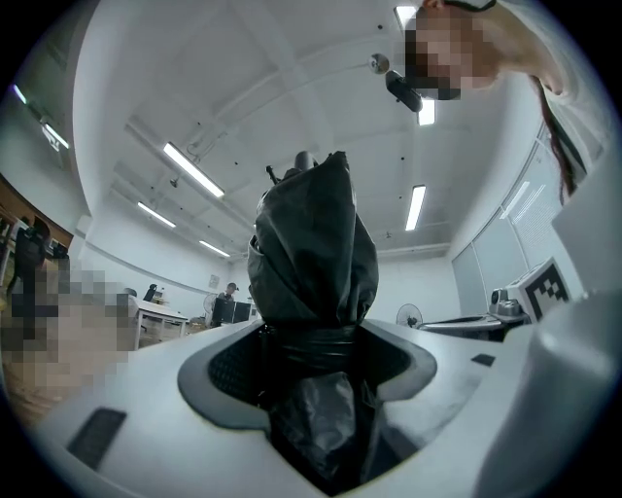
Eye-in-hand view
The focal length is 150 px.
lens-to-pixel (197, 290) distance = 16.0 feet
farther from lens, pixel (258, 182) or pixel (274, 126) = pixel (258, 182)
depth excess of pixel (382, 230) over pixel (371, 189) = 4.0 feet
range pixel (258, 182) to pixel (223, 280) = 16.2 feet
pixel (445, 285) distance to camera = 10.0 feet
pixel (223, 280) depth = 19.7 feet
